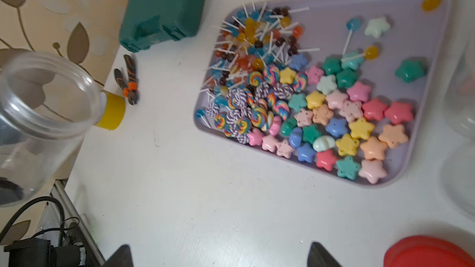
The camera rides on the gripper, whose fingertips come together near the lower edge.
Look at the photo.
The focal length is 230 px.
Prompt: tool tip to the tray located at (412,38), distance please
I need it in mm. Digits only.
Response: 300

